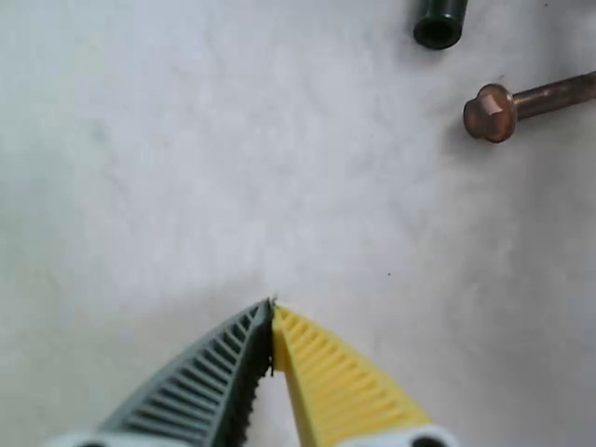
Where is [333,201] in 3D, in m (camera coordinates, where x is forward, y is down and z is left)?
(0.155, -0.008, -0.013)

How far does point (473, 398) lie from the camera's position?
0.137 m

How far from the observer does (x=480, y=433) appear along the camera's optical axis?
0.134 meters

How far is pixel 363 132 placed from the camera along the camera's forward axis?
0.531ft

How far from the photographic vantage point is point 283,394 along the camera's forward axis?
13.9 cm

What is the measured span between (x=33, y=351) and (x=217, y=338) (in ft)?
0.268

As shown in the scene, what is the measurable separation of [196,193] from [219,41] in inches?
2.61

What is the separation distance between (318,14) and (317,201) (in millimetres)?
82

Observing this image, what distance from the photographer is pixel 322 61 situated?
17.0 cm

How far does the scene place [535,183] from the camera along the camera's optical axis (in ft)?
0.504

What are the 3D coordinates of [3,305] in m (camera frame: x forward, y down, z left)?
(0.150, 0.029, 0.106)

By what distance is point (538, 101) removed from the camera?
153 mm

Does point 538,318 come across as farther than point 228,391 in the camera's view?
Yes

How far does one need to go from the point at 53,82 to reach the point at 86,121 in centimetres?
2.4

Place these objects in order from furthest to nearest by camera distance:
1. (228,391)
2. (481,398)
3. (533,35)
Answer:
(533,35) > (481,398) > (228,391)

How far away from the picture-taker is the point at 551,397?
136mm

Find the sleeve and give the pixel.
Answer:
(440, 20)
